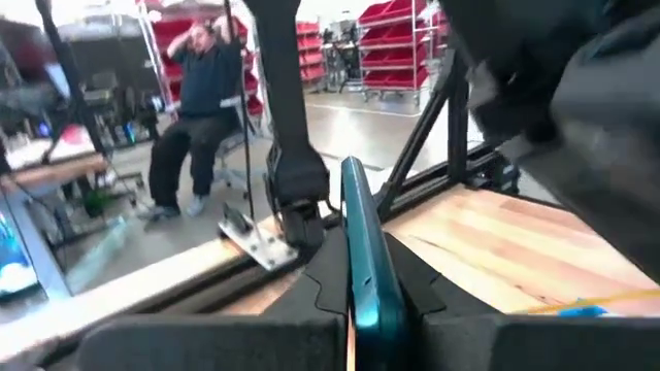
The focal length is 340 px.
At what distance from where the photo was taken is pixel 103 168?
150.9cm

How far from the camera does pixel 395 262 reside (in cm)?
8.0

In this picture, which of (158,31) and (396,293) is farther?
(158,31)

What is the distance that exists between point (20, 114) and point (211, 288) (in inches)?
99.14

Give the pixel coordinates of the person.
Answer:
[201,93]

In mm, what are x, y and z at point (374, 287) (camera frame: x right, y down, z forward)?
(9, 20, 68)

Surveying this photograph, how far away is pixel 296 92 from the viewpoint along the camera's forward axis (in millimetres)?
415

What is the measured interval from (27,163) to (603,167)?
76.05 inches

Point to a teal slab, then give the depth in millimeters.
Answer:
(363, 270), 74 millimeters

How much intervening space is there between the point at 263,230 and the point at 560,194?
49.1cm

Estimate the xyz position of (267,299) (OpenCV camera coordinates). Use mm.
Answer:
(-83, 144, 431)

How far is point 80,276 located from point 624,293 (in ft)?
7.719

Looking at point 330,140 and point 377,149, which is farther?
point 330,140

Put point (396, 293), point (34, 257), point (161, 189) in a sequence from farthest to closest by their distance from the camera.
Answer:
1. point (161, 189)
2. point (34, 257)
3. point (396, 293)

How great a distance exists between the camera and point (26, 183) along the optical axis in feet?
4.438

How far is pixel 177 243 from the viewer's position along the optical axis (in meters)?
2.105

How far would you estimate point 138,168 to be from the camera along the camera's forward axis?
3056 millimetres

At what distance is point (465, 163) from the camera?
0.673m

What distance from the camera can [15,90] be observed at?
2247 mm
